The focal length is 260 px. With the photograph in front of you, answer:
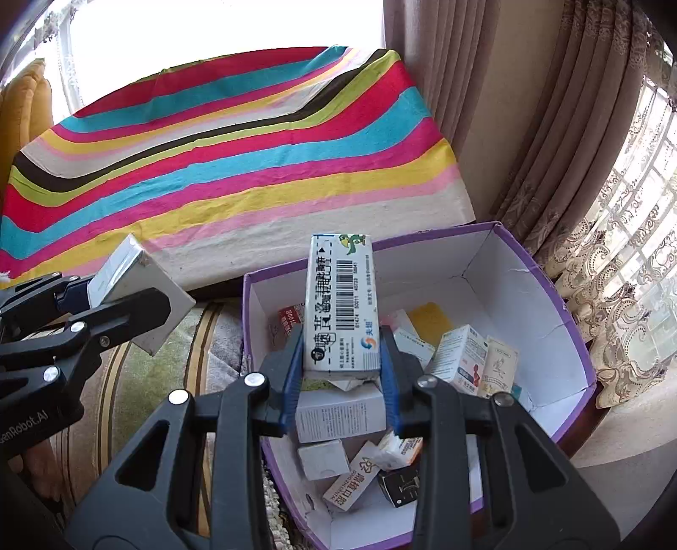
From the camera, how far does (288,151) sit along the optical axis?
0.360 m

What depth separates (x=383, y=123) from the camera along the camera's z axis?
0.375 m

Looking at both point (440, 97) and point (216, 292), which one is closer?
point (216, 292)

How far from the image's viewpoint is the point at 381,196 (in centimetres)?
30.1

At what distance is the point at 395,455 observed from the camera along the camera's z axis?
16.7 centimetres

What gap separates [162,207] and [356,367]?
0.315 meters

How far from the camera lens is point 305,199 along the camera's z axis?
0.290 meters

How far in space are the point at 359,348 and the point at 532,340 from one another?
28.5cm

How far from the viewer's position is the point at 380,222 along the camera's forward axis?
0.274 m

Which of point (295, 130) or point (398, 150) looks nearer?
point (398, 150)

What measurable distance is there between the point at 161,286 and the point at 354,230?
196 millimetres

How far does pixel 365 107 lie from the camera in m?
0.391

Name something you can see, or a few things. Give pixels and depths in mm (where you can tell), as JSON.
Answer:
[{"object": "yellow sofa", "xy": [21, 110]}, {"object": "open purple storage box", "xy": [560, 307], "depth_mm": 214}, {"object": "striped tablecloth", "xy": [212, 161], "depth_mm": 340}, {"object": "white box", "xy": [136, 284], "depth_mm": 84}, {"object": "barcode", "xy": [341, 303], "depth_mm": 113}]

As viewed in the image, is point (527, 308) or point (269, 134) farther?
point (269, 134)

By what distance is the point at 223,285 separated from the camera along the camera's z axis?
8.85 inches

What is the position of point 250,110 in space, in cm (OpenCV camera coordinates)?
(-20.7, -34.7, 48.8)

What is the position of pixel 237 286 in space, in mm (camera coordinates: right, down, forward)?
(-98, 20, 229)

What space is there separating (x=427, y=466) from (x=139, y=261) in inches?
4.79
